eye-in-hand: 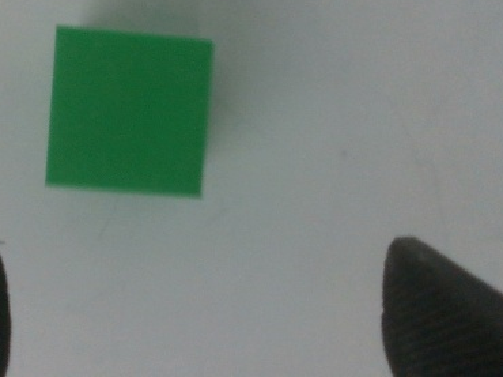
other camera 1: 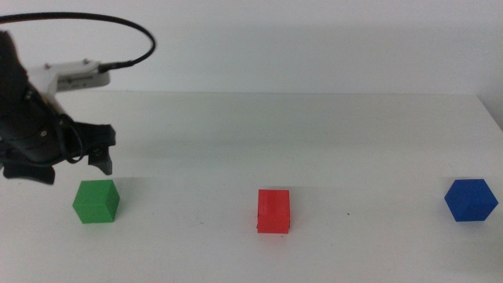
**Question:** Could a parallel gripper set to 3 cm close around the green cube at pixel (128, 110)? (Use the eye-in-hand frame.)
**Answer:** no

